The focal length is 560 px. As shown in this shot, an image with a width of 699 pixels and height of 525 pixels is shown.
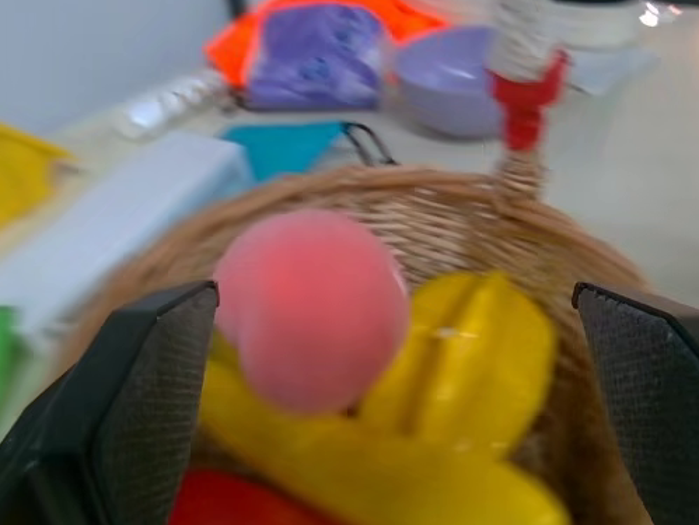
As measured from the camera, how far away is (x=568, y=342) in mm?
216

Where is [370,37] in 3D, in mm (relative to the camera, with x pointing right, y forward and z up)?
(19, 494, 202)

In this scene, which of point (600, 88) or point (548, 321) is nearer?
point (548, 321)

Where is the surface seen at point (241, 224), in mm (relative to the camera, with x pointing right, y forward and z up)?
(-47, 239, 16)

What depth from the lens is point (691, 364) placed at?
70 mm

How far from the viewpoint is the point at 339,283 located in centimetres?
17.4

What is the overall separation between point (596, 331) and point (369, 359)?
9.5 centimetres

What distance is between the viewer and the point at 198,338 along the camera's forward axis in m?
0.09

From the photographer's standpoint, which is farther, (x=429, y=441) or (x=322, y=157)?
(x=322, y=157)

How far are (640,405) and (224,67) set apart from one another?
553 mm

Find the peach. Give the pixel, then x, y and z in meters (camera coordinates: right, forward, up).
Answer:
(308, 310), at (-0.013, 0.171, -0.015)

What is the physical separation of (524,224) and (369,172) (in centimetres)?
6.7

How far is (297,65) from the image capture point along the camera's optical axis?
1.636 ft

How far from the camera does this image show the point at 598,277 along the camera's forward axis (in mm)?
200

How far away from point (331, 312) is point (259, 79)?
38.4cm

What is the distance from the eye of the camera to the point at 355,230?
0.19 meters

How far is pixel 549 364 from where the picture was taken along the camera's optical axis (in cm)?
21.0

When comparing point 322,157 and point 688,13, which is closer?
point 322,157
